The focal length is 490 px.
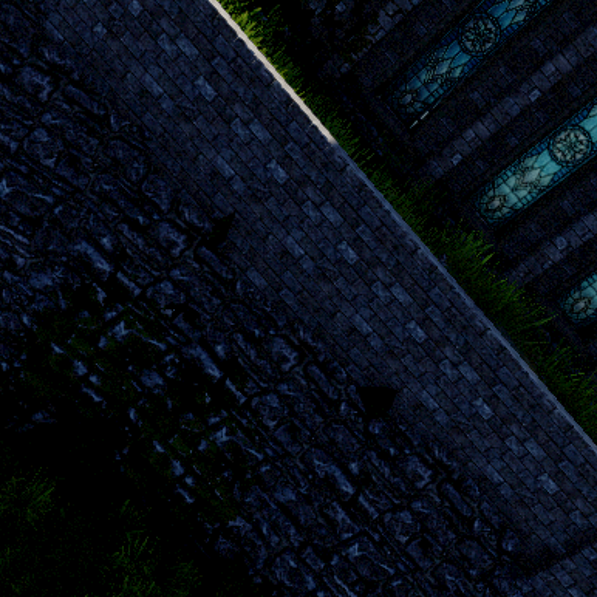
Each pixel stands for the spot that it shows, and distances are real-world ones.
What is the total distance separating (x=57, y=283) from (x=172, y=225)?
195cm

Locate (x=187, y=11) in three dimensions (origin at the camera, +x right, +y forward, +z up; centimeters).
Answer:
(-147, 629, 385)

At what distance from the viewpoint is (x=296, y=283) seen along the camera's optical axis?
7.27m

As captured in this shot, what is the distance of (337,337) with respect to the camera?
7.41 m

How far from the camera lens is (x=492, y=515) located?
778 cm

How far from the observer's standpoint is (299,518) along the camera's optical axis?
812cm

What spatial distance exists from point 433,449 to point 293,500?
2.29 meters

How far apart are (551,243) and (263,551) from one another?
26.1 feet

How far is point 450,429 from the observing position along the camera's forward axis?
295 inches

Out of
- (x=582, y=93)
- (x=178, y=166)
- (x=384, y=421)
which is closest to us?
(x=178, y=166)

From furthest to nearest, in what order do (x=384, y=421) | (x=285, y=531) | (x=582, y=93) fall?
1. (x=582, y=93)
2. (x=285, y=531)
3. (x=384, y=421)

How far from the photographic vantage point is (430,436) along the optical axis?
7613 millimetres

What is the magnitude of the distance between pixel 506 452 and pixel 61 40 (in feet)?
28.6

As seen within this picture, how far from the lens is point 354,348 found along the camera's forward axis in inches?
292

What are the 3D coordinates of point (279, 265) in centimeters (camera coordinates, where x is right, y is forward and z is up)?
(-26, 723, 52)

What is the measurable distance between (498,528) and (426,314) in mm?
3547

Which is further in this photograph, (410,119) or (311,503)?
(410,119)

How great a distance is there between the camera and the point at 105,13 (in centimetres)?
655

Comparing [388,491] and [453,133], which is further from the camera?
[453,133]

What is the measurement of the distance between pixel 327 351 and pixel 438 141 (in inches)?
218

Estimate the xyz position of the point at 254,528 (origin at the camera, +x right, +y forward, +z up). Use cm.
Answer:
(-64, 828, -349)

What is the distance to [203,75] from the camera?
6533 millimetres

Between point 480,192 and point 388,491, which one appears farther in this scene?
point 480,192
